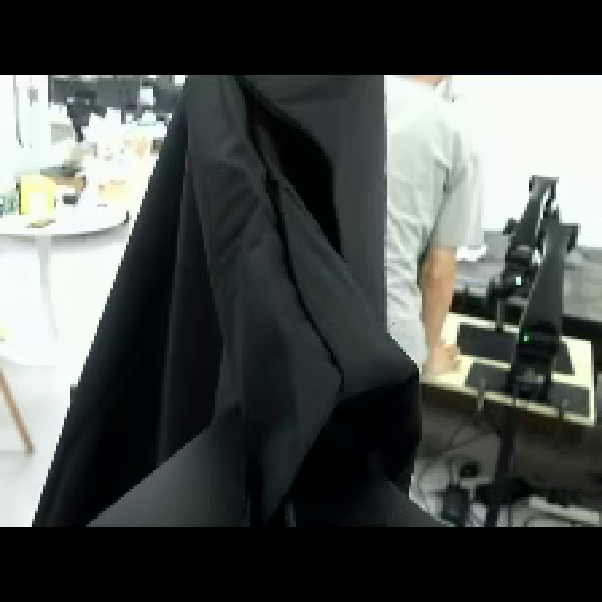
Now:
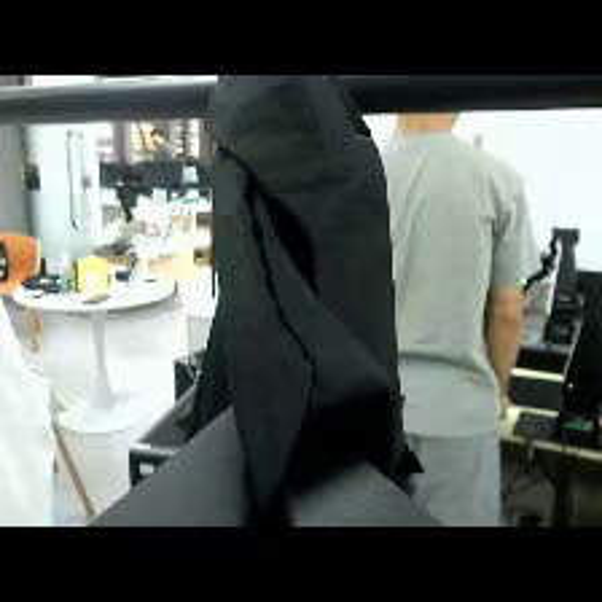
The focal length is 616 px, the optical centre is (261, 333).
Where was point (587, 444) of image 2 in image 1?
[536, 398]
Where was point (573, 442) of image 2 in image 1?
[523, 395]
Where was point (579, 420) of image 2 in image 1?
[530, 373]
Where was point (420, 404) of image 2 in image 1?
hidden
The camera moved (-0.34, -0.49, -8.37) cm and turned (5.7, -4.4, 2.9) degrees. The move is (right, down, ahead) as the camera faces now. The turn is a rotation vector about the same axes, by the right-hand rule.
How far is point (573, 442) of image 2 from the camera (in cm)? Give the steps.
Same point in image 1: (523, 395)
Lens distortion: small
Without the rotation = (523, 395) rotated by (-5.7, 4.4, -2.9) degrees = (590, 446)
Shift in x = 590 - 573 = 17 px
Pixels from centre = 590 - 261 = 329 px
Depth = (focal length * move right - pixels from centre * move ahead) / shift = (616 * (-0.34) - 329 * (-8.37)) / 17 = (-209.44 - (-2753.73)) / 17 = 2544.29 / 17 = 149.7 cm
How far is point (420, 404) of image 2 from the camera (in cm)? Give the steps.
Same point in image 1: hidden, so can't triangulate
Estimated depth: about 133.6 cm
